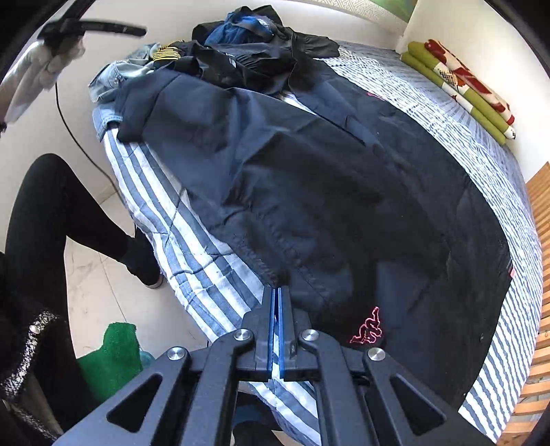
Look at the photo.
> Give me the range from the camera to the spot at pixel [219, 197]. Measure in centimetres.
It's about 15.5 cm away.
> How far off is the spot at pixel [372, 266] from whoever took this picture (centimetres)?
15.6 cm or so.
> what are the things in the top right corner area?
folded green and patterned blankets or towels
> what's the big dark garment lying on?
a bed with a striped sheet
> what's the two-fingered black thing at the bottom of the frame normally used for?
It's a gripper, used for grasping and moving objects.
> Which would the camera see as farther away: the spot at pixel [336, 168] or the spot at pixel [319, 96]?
The spot at pixel [319, 96].
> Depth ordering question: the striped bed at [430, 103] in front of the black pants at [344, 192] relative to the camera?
no
